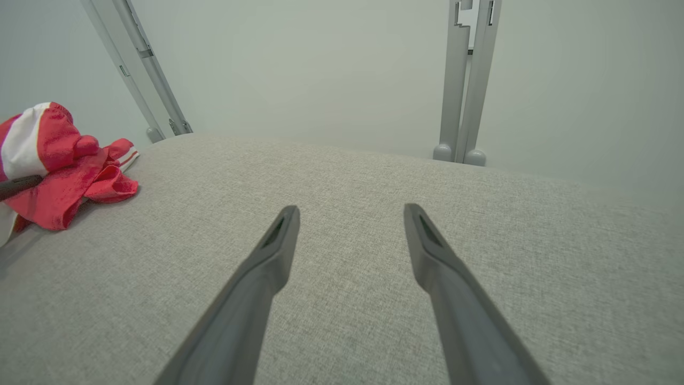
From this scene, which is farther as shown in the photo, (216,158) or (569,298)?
(216,158)

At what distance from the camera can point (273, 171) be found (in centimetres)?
31.6

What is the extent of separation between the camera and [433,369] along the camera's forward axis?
0.421 ft

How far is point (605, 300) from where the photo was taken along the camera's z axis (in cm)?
14.4

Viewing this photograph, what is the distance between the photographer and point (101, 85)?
0.796 m

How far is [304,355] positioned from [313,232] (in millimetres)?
93

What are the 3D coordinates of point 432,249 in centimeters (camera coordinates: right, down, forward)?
(2.9, 1.9, 8.6)

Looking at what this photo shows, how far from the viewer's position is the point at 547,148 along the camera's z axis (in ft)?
1.558

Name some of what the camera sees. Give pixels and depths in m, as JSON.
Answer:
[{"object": "garment", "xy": [59, 176], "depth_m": 0.288}]

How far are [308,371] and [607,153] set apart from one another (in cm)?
57.3

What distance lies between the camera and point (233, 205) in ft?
0.869

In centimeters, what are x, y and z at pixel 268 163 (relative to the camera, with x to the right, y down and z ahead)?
(-9.4, -3.6, 33.8)

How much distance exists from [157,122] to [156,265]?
97.6cm

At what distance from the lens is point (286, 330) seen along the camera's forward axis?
0.153 meters

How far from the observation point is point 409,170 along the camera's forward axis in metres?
0.292

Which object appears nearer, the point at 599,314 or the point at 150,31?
the point at 599,314

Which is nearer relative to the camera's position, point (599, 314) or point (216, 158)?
point (599, 314)

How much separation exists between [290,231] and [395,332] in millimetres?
93
